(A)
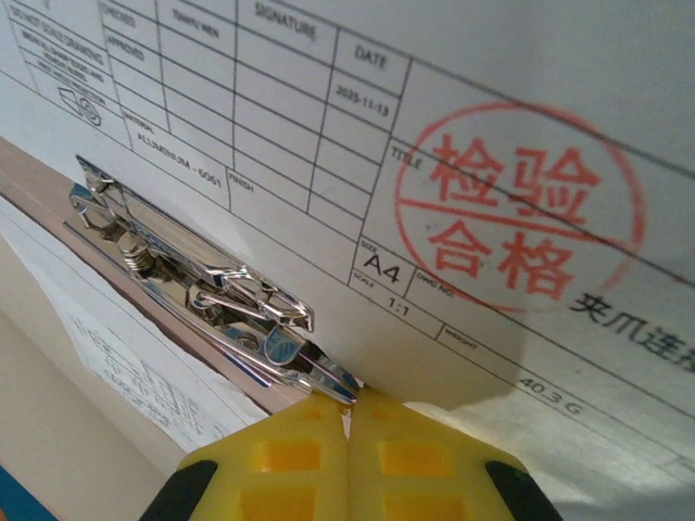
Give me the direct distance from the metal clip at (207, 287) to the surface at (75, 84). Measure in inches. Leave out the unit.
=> 2.2
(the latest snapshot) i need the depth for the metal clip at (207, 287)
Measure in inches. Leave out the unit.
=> 4.5
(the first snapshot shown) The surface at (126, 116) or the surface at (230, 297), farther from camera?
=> surface at (230, 297)
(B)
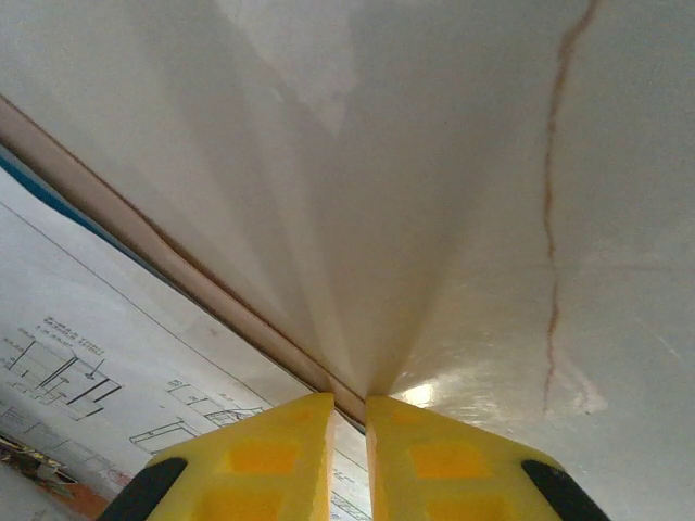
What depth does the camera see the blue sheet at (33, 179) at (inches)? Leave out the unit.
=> 2.9
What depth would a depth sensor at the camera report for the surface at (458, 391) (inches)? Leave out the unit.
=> 3.1
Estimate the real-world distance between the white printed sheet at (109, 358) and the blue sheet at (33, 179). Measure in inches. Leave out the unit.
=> 2.1
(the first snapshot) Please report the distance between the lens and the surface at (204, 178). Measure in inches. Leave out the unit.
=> 3.4
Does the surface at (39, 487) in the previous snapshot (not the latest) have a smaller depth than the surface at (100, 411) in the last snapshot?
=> no
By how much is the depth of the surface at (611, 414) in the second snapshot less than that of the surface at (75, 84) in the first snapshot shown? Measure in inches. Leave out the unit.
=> 0.9
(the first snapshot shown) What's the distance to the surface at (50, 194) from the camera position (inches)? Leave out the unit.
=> 5.9
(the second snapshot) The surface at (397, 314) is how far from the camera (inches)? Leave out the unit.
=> 2.7
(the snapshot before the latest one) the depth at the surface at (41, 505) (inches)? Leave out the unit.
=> 23.9
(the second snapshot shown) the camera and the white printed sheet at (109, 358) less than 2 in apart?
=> no
